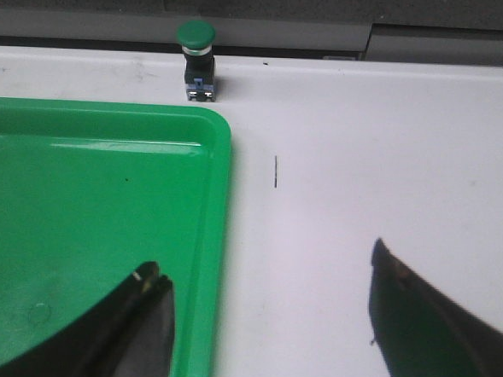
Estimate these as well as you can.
Which way is the green button at (195, 34), left or right of the gripper jaws?
a) left b) right
a)
Tool tip moves 20 inches along its heading. Still short of the green button at (195, 34) afterwards?
a) Yes b) No
b)
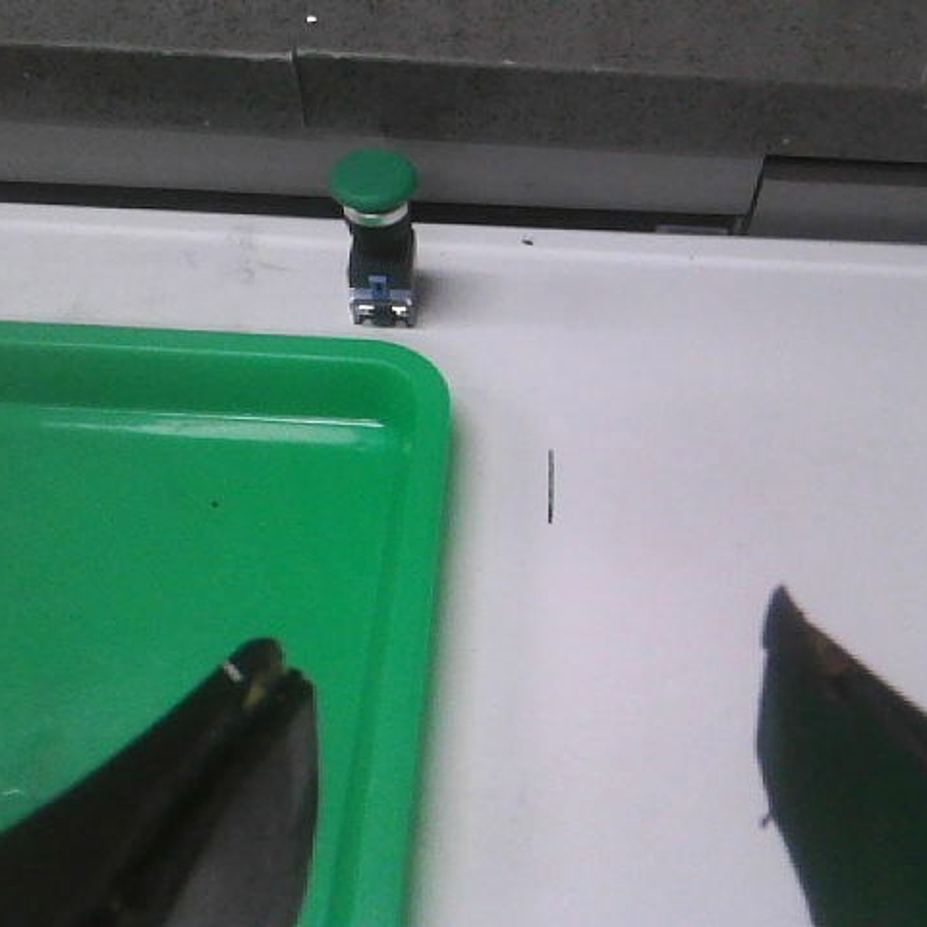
Which way is the green button at (373, 178), left or right of the gripper jaws?
a) left b) right
a)
Tool tip moves 6.2 inches along its heading. Still short of the green button at (373, 178) afterwards?
a) Yes b) No
a)
